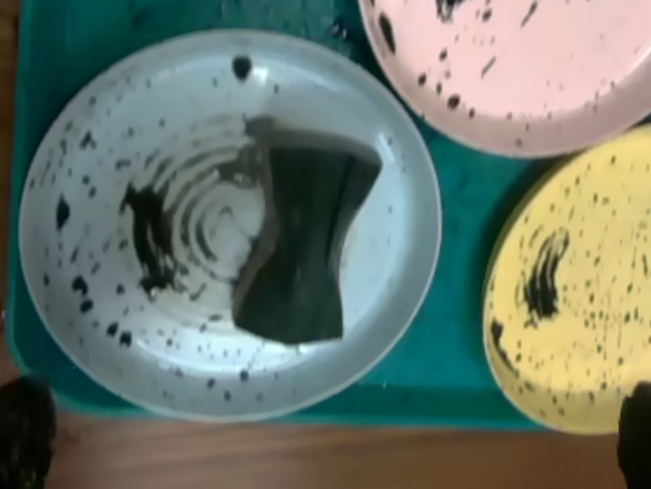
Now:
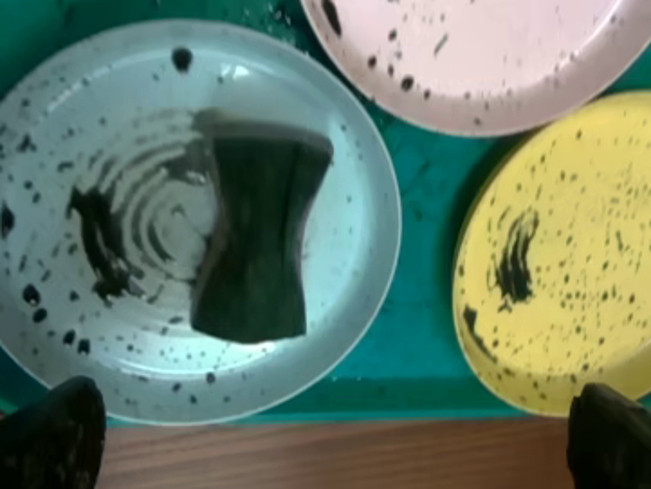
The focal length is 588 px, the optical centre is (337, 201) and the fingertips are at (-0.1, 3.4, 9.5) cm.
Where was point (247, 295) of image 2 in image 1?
[294, 297]
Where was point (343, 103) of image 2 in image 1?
[393, 117]
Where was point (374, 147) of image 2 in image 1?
[419, 161]
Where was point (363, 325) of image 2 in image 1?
[396, 333]
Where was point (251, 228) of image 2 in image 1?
[301, 233]
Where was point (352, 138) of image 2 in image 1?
[398, 151]
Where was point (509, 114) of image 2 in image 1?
[549, 136]
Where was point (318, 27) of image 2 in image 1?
[376, 44]
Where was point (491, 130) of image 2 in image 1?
[531, 151]
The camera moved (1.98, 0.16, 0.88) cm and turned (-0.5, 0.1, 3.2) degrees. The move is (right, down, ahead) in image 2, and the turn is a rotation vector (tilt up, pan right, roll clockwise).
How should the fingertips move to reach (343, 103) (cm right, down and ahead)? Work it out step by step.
In image 1: (393, 117)
Lens distortion: small
Corrected for the turn = (393, 117) rotated by (0.5, -0.1, -3.2) degrees = (387, 109)
Parallax in x = 387 − 343 = 44 px
Pixels from centre = 387 − 337 = 50 px
Depth = (focal length × move right − pixels from centre × move ahead) ÷ parallax = (588 × 1.98 − 50 × 0.88) ÷ 44 = (1164.24 − 44) ÷ 44 = 1120.24 ÷ 44 = 25.5 cm
Right of the camera = (x − centre x) × depth ÷ focal length = (343 − 337) × 25.5 ÷ 588 = 0.3 cm
Down from the camera = (y − centre y) × depth ÷ focal length = (103 − 201) × 25.5 ÷ 588 = -4.2 cm
Offset = (right, down, depth) − fingertips = (0.3, -4.2, 25.5) − (-0.1, 3.4, 9.5) = (0.4, -7.6, 16.0) cm
Between the fingers? no
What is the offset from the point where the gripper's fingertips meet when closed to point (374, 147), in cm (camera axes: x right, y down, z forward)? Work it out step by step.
In image 1: (419, 161)
Lens distortion: small
Corrected for the turn = (419, 161) rotated by (0.5, -0.1, -3.2) degrees = (416, 151)
Parallax in x = 416 − 374 = 42 px
Pixels from centre = 416 − 337 = 79 px
Depth = (focal length × move right − pixels from centre × move ahead) ÷ parallax = (588 × 1.98 − 79 × 0.88) ÷ 42 = (1164.24 − 69.52) ÷ 42 = 1094.72 ÷ 42 = 26.1 cm
Right of the camera = (x − centre x) × depth ÷ focal length = (374 − 337) × 26.1 ÷ 588 = 1.6 cm
Down from the camera = (y − centre y) × depth ÷ focal length = (147 − 201) × 26.1 ÷ 588 = -2.4 cm
Offset = (right, down, depth) − fingertips = (1.6, -2.4, 26.1) − (-0.1, 3.4, 9.5) = (1.7, -5.8, 16.6) cm
Between the fingers? no
